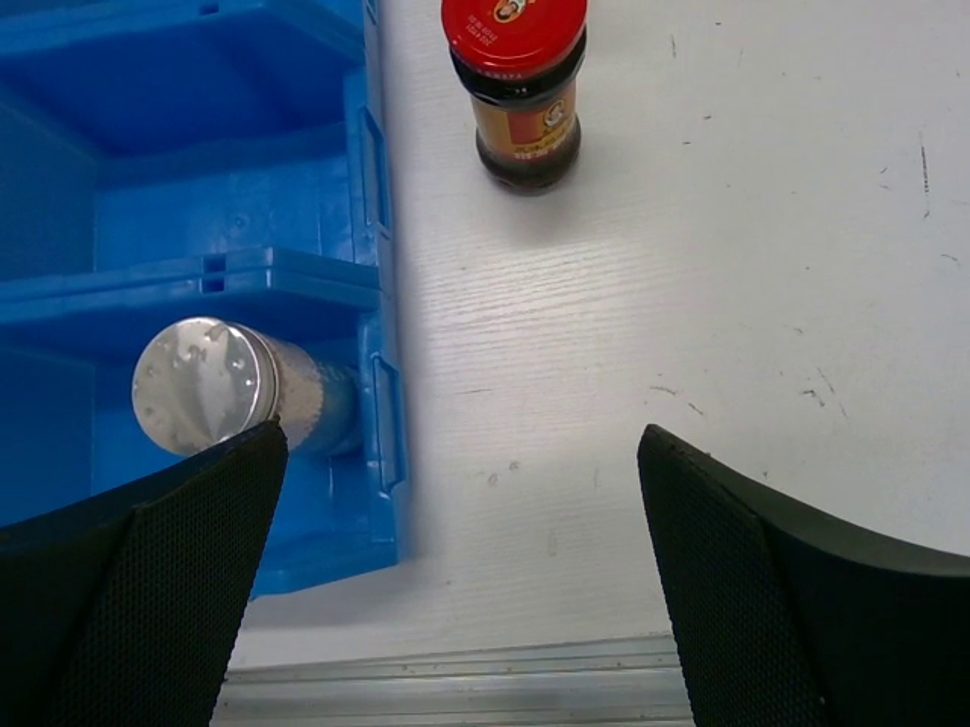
Does the direction the gripper faces take it within 1 centimetre of the red-lid jar? No.
Are my fingertips within 20 centimetres of the silver can? Yes.
how far ahead of the gripper tips is the red-lid jar along its axis
Answer in cm. 19.3 centimetres.
